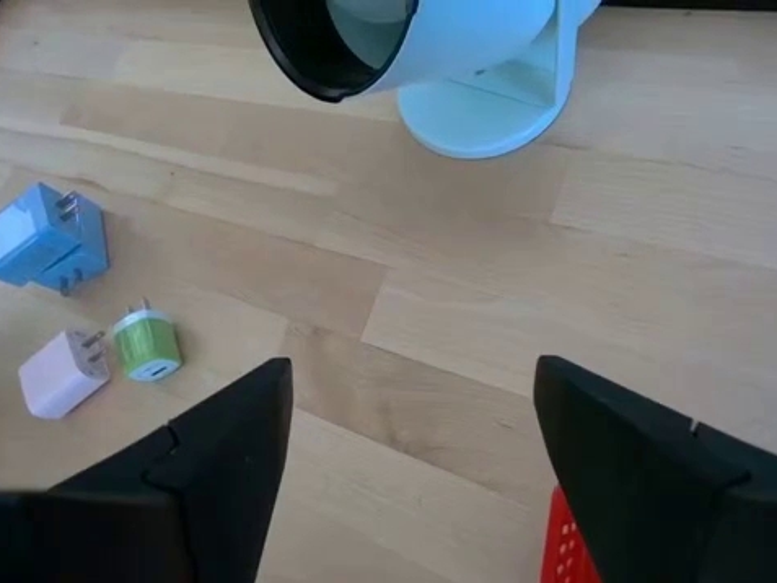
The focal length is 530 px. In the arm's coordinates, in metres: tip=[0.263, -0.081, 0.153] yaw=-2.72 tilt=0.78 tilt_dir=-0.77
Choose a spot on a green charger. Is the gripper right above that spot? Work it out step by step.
Green charger: pixel (142, 333)
Spot straight below the gripper: (514, 441)
Offset right in the picture ≈ -0.208 m
Offset up in the picture ≈ 0.065 m
Picture right, in the arm's axes = (cos(yaw), sin(yaw)) = (cos(-2.72), sin(-2.72)) = (-0.912, -0.409)
Picture up, in the arm's axes = (-sin(yaw), cos(yaw)) = (0.409, -0.912)
Move = offset right × picture right + offset up × picture up = -0.208 × (-0.912, -0.409) + 0.065 × (0.409, -0.912) = (0.216, 0.026) m
Goal = tip + move = (0.263, -0.081) + (0.216, 0.026) = (0.479, -0.055) m
Distance to move = √(0.216² + 0.026²) = 0.218 m
Lined up (within 0.02 m)? 0.218 ≥ 0.02, so no
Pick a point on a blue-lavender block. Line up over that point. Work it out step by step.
Blue-lavender block: pixel (31, 235)
Spot straight below the gripper: (514, 441)
Offset right in the picture ≈ -0.280 m
Offset up in the picture ≈ 0.128 m
Picture right, in the arm's axes = (cos(yaw), sin(yaw)) = (cos(-2.72), sin(-2.72)) = (-0.912, -0.409)
Picture up, in the arm's axes = (-sin(yaw), cos(yaw)) = (0.409, -0.912)
Move = offset right × picture right + offset up × picture up = -0.280 × (-0.912, -0.409) + 0.128 × (0.409, -0.912) = (0.308, -0.002) m
Goal = tip + move = (0.263, -0.081) + (0.308, -0.002) = (0.571, -0.083) m
Distance to move = √(0.308² + (-0.002)²) = 0.308 m
Lined up before moving (within 0.02 m)? 0.308 ≥ 0.02, so no
